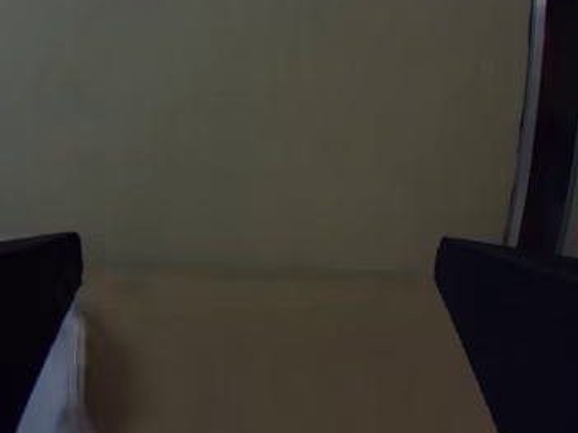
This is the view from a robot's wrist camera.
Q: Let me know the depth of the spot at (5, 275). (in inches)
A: 3.1 inches
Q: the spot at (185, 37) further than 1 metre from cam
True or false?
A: false
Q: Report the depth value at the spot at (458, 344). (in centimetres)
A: 47.5 centimetres
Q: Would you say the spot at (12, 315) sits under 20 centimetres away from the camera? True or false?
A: true
